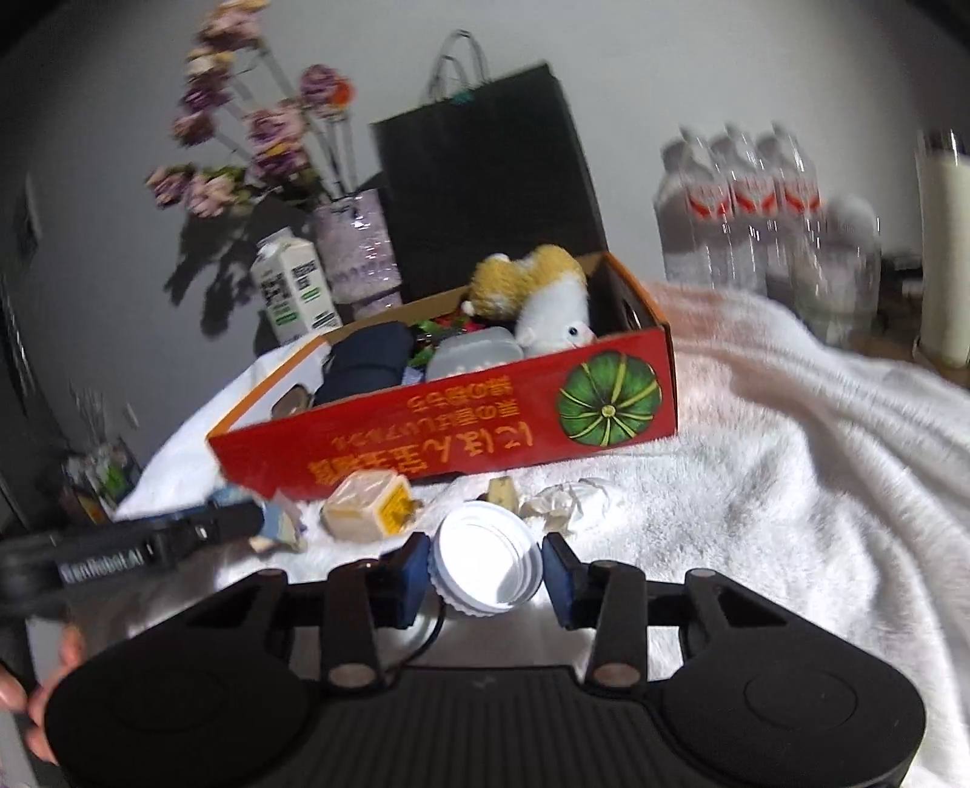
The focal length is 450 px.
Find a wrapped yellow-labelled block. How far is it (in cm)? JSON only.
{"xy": [367, 507], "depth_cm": 24.6}
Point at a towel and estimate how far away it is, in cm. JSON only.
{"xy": [789, 485], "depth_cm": 18.5}
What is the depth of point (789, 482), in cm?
18.7
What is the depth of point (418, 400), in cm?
24.9
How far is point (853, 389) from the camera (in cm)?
18.0
